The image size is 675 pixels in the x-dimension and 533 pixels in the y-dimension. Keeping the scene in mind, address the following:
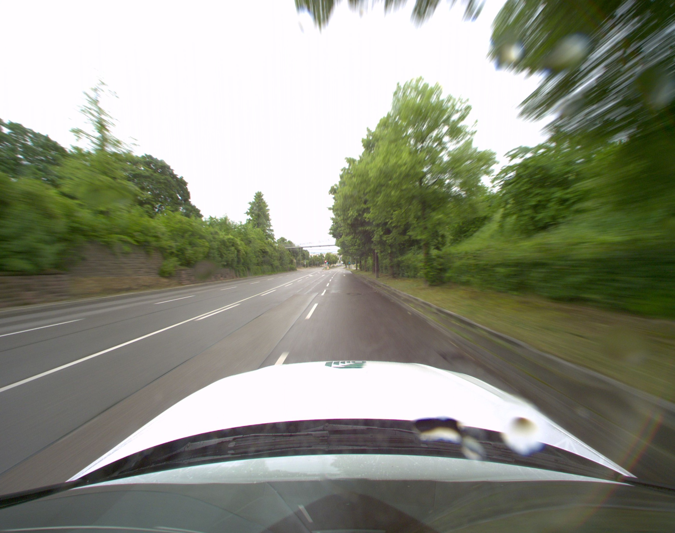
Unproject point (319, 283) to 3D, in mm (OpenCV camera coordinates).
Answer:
(-2009, 1588, 22335)

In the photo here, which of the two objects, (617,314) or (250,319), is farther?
(250,319)

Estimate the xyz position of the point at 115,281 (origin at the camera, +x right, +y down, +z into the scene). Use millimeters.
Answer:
(-12630, 902, 14045)

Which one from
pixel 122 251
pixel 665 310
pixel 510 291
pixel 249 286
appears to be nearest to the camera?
pixel 665 310

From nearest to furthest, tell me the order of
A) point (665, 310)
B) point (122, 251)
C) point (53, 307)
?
point (665, 310) → point (53, 307) → point (122, 251)

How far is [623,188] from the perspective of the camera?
3.62m

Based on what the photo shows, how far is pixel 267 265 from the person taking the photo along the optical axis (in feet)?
147

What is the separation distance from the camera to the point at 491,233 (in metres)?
19.5

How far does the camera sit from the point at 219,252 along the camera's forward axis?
26.8 m

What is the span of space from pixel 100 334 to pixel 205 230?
22761 millimetres

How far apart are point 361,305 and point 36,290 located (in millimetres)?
12525

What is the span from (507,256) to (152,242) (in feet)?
67.8

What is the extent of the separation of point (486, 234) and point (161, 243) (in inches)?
959

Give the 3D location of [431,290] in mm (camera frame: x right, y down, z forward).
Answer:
(3660, 1008, 10310)

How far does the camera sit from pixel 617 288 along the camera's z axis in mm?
4257

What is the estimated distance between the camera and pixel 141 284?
1525cm

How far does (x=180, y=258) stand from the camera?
67.2 ft

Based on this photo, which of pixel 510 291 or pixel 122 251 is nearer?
pixel 510 291

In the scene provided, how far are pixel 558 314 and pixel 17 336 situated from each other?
11326mm

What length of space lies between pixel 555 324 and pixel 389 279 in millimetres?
14239

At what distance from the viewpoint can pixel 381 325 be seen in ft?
20.9

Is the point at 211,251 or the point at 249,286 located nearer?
the point at 249,286

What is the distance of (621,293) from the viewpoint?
13.4 feet
